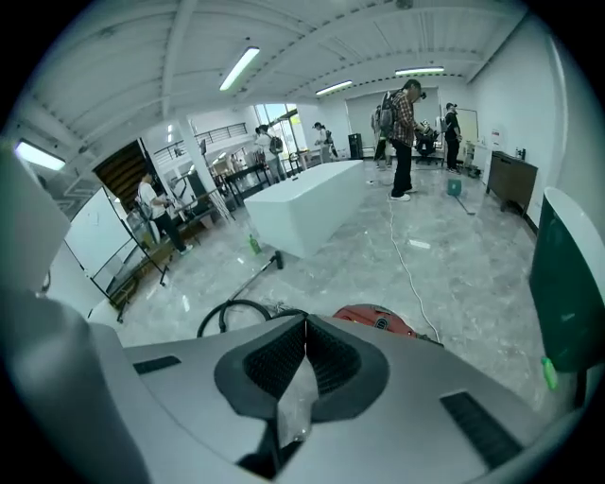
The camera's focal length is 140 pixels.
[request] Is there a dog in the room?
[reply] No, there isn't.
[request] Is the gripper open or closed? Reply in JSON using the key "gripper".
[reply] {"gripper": "closed"}
[request] What margin of depth does the surface at (x=180, y=263) have over the surface at (x=309, y=209), in m? Round it.
[reply] by 0.9 m
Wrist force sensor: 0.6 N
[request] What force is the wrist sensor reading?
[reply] 0.6 N
[request] What is the distance between the camera and the hose at (x=221, y=322), in m? Round it.
[reply] About 1.0 m from the camera.
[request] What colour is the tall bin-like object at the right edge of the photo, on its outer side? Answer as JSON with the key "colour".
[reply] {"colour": "green"}
